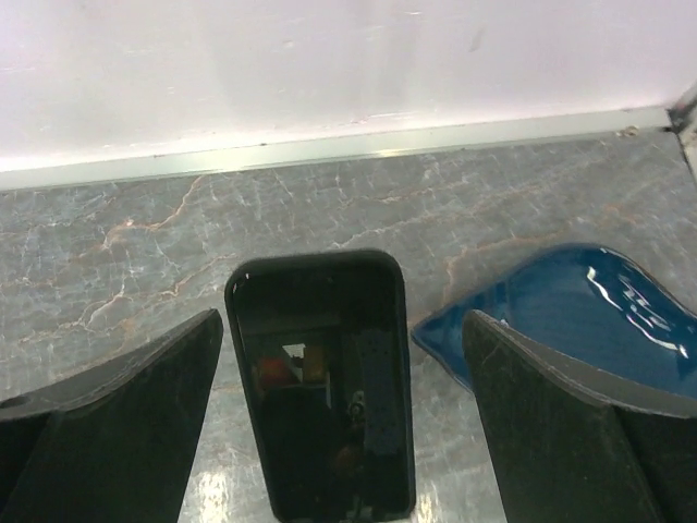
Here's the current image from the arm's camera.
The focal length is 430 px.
Decreasing the gripper's distance from the blue dish located at (x=582, y=300) requires a lateral move to the right.
the phone is the destination; in depth from the camera, the blue dish located at (x=582, y=300) goes closer
For the phone to get to the blue dish located at (x=582, y=300), it must be dragged across the image to the right.
